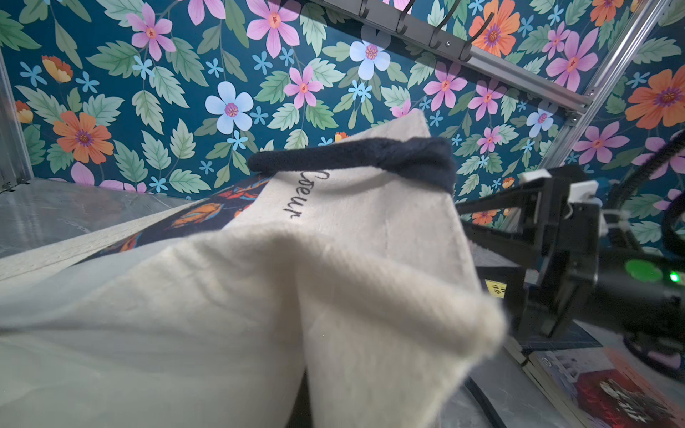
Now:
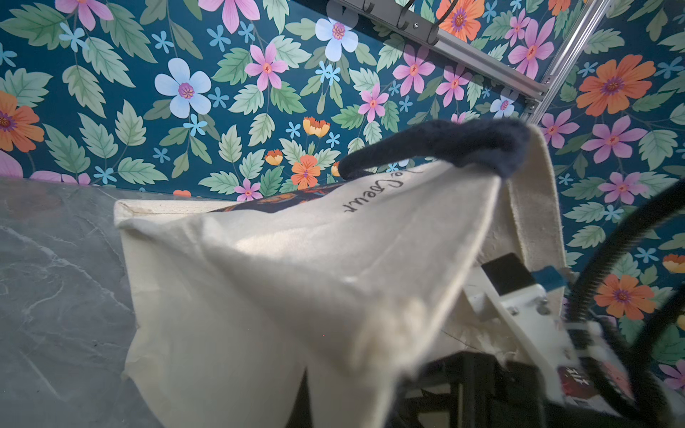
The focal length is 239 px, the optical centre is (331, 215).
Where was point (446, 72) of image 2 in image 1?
[479, 86]
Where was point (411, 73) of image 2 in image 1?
[442, 89]
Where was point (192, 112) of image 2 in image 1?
[235, 129]
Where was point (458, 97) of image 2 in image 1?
[492, 111]
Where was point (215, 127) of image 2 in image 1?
[254, 142]
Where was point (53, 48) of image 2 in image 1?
[127, 77]
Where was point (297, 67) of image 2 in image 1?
[331, 86]
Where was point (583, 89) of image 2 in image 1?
[633, 100]
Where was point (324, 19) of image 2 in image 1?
[358, 42]
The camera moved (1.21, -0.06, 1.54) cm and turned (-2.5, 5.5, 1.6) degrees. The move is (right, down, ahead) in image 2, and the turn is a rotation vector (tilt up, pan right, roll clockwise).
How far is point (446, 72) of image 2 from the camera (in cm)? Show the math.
In image 1: (479, 86)
Lens distortion: small, but non-square pixels can throw off triangulation
Depth by eye ≈ 54.3 cm
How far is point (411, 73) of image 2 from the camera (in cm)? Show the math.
In image 1: (442, 89)
Lens distortion: small, but non-square pixels can throw off triangulation
Depth by eye ≈ 52.4 cm
